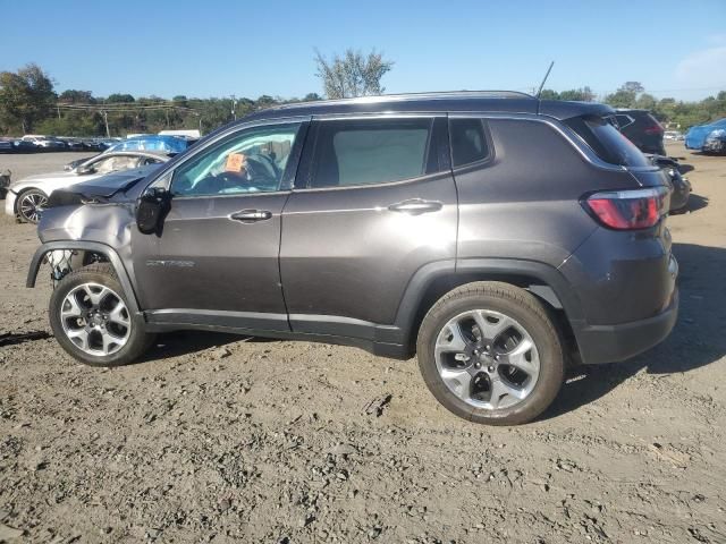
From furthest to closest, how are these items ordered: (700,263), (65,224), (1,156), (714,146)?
(1,156) > (714,146) > (700,263) > (65,224)

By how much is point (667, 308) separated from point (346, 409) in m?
1.99

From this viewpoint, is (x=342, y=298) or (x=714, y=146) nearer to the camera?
(x=342, y=298)

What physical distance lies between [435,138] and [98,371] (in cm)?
298

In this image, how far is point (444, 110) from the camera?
3.41 metres

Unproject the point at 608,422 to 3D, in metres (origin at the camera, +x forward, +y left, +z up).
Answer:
(3.34, -1.44, -0.88)

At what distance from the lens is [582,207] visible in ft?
9.89

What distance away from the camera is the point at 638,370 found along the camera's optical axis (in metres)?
3.97

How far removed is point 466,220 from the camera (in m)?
3.19

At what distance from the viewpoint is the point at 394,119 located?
11.5ft

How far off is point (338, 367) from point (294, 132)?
1.72m

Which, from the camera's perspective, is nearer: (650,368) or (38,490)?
(38,490)

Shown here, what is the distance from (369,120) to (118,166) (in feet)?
34.6

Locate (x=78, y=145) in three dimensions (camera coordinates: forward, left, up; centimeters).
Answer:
(5478, 2725, 1213)

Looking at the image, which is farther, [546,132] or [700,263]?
[700,263]

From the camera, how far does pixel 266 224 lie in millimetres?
3639

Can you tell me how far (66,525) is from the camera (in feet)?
8.45

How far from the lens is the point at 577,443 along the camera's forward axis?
123 inches

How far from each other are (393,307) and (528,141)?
4.02 feet

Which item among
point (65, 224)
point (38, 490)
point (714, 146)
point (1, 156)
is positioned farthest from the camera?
point (1, 156)

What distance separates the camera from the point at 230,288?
12.4 feet

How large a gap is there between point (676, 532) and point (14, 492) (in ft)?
10.1

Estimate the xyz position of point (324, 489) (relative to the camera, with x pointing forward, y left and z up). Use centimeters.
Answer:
(280, 19, -106)
